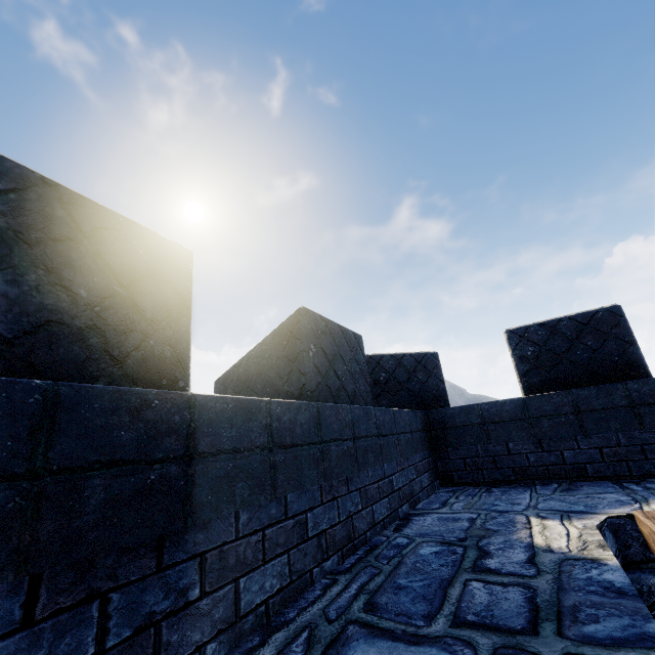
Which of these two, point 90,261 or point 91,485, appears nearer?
point 91,485

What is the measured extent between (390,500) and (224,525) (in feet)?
6.54

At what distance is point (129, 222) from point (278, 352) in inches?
66.6

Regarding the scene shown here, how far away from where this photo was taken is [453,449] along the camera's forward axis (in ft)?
14.8

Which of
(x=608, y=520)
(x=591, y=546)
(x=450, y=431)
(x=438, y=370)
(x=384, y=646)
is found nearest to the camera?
(x=384, y=646)

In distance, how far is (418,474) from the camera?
3.85 metres

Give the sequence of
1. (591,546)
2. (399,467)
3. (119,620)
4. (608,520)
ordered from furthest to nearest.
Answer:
(399,467), (608,520), (591,546), (119,620)

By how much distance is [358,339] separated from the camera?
407cm

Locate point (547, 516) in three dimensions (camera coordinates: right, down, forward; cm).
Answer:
(175, 150, 261)

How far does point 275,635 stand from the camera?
4.57 ft

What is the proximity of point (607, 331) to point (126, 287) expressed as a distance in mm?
5228

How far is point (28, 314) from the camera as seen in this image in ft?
4.14

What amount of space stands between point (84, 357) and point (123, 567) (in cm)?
82

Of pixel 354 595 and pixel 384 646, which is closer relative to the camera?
pixel 384 646

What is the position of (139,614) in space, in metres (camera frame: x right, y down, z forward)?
(-0.62, 0.95, 1.09)

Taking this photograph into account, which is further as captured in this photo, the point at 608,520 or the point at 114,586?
the point at 608,520

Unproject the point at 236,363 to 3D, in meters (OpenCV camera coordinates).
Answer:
(-0.93, 0.37, 3.36)

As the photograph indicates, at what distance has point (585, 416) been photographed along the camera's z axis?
387cm

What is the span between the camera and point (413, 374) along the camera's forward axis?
209 inches

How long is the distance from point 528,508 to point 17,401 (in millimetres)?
3609

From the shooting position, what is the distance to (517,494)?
11.4ft

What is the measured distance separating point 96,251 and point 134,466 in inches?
40.1

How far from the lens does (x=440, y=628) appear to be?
130 cm
